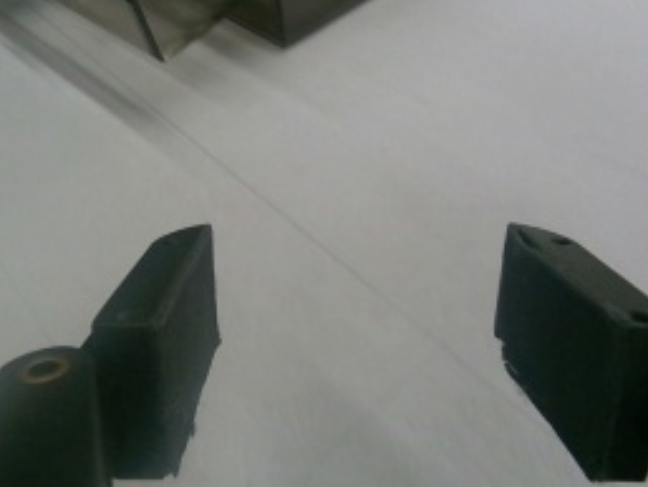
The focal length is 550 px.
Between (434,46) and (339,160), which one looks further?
(434,46)

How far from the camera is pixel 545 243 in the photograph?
0.092 metres

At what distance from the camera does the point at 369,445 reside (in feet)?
0.517

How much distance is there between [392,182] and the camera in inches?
8.63

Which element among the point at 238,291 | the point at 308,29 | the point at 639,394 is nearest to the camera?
the point at 639,394

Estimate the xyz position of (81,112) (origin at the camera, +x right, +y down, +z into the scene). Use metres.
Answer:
(-0.118, -0.064, 0.262)

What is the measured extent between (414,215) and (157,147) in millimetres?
118

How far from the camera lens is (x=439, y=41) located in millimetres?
277

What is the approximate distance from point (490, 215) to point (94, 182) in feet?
0.533

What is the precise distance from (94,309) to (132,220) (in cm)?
4.1

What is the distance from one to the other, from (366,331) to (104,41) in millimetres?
231

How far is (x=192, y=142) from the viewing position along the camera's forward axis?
242 millimetres

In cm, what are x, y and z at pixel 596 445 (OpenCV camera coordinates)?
(3.8, 2.8, 7.7)

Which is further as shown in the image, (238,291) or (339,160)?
(339,160)

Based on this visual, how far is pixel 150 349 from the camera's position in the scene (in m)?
0.070

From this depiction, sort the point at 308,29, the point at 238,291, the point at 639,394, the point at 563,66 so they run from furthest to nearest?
the point at 308,29 > the point at 563,66 > the point at 238,291 > the point at 639,394

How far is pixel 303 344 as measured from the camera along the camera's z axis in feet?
0.585

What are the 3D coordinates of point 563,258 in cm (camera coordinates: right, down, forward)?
(3.8, 0.2, 8.7)

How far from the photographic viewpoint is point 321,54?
0.277m

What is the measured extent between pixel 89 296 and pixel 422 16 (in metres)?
0.219

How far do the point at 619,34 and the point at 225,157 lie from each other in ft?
0.663

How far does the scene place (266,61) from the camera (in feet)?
0.905
